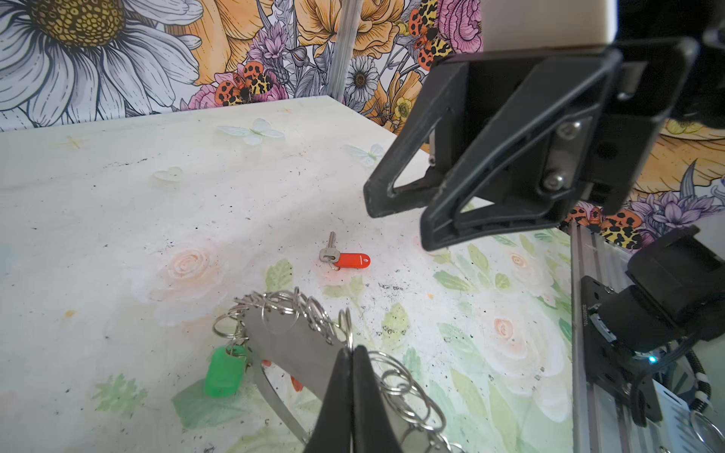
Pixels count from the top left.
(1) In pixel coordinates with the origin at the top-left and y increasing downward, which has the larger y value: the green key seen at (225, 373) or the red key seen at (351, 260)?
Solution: The green key
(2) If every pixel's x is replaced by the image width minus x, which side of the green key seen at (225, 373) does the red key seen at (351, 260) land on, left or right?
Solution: Left
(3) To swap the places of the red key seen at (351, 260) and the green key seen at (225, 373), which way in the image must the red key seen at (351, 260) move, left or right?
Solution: Left
